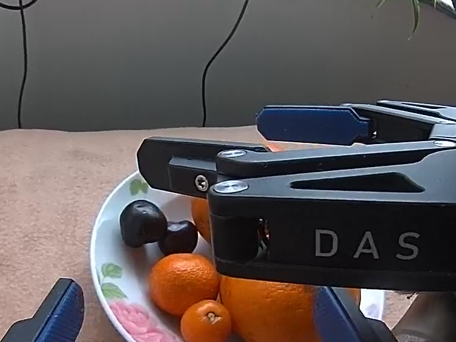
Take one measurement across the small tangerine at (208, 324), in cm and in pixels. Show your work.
Real size ≈ 2.5 cm
Edge pixels: (181, 335), (230, 316)
Size in the image = √((230 − 181)² + (335 − 316)²) = 53 px
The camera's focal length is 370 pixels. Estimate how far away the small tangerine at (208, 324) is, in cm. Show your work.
Distance from the camera = focal length × real size / size in the image = 370 × 2.5 / 53 = 17.5 cm
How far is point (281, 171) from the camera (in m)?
0.085
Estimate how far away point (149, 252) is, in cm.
22.3
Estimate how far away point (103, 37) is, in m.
0.396
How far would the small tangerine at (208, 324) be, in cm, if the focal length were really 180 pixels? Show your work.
Distance from the camera = focal length × real size / size in the image = 180 × 2.5 / 53 = 8.5 cm
